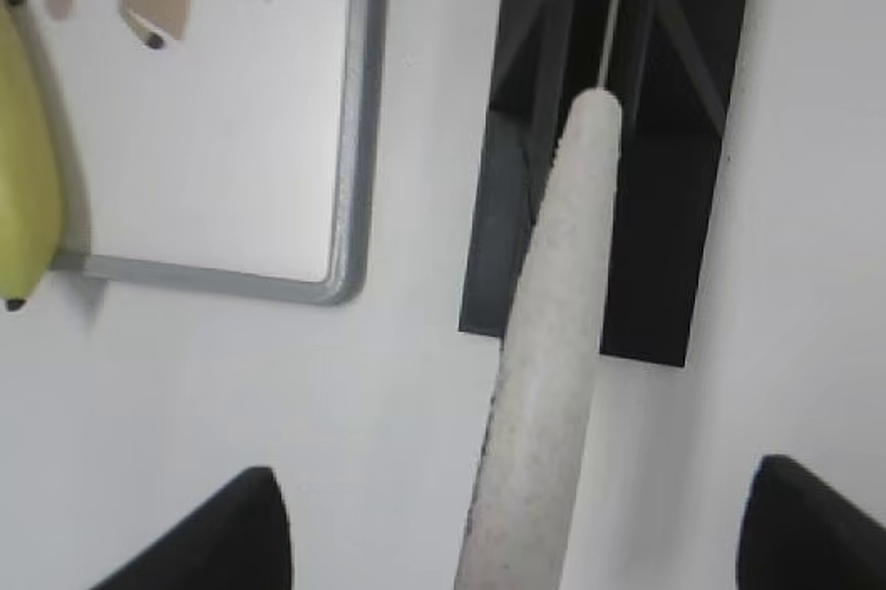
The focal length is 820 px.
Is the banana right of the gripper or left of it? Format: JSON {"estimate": "left"}
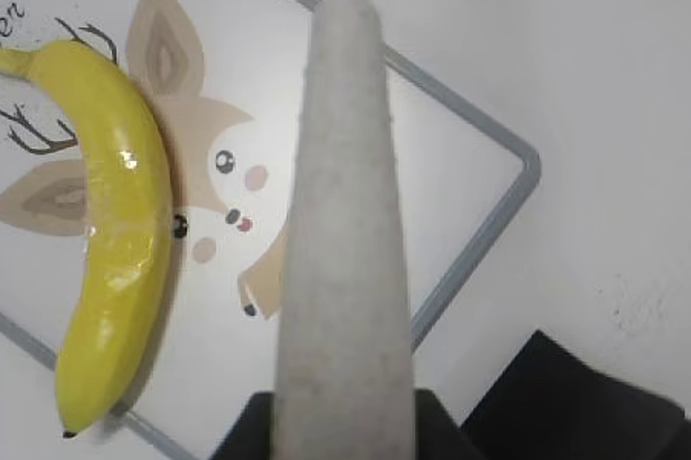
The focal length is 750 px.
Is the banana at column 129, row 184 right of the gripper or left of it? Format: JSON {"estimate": "left"}
